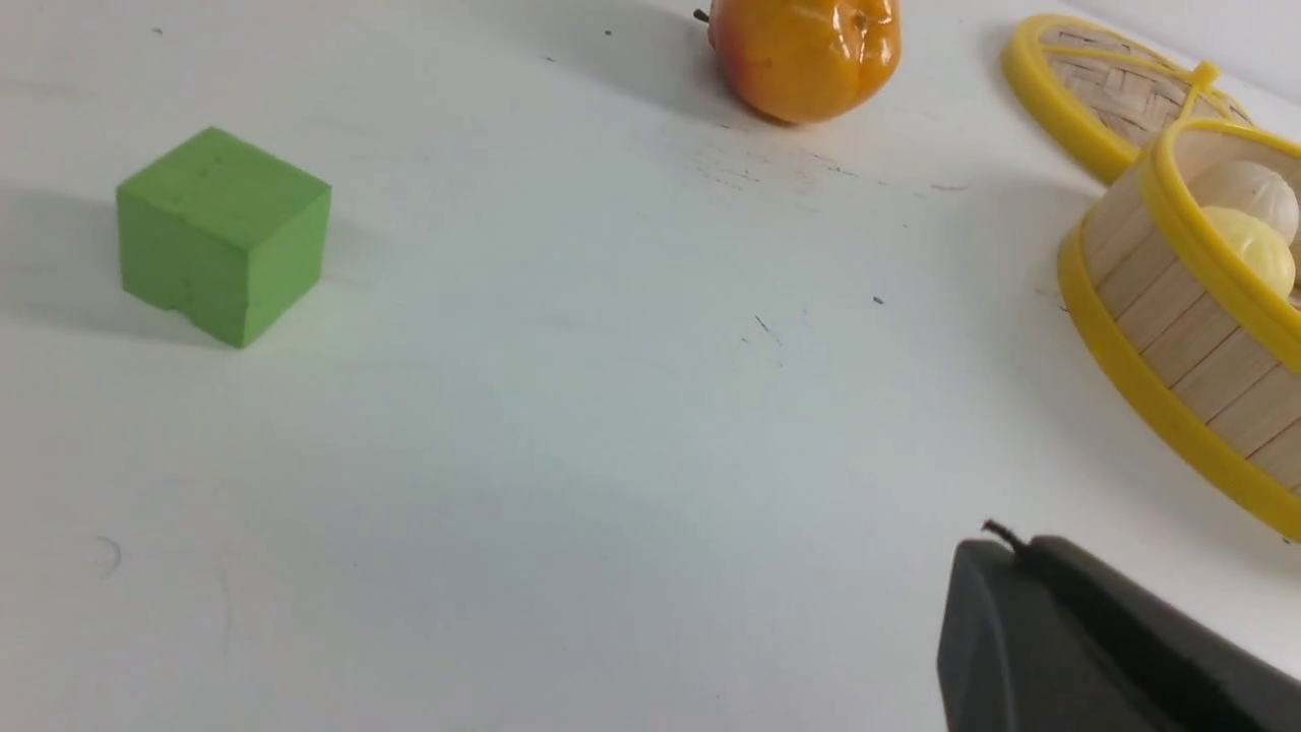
Would you say the green cube seen at (225,234) is wider than 2.8 cm?
yes
Tell me the distance between the camera and the green cube seen at (225,234).
The camera sees the green cube seen at (225,234) at a depth of 20.9 cm.
